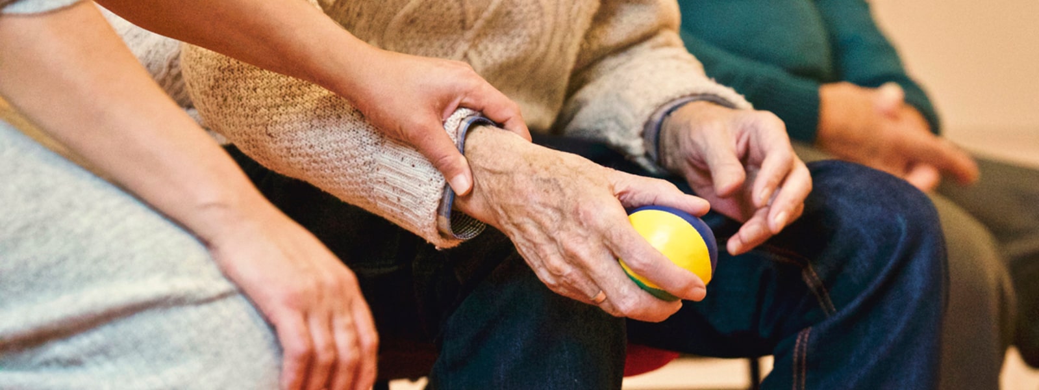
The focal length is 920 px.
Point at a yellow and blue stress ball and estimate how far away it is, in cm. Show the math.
Pixel: (675, 244)
Opposite edges: (632, 210), (713, 273)
Span in pixels = √((713 - 632)² + (273 - 210)²) = 103 px
Actual span ≈ 6.2 cm
Distance = focal length × actual span / span in pixels = 920 × 6.2 / 103 = 55.4 cm
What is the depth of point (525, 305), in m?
0.625
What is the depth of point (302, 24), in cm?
58.2
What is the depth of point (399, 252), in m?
0.687
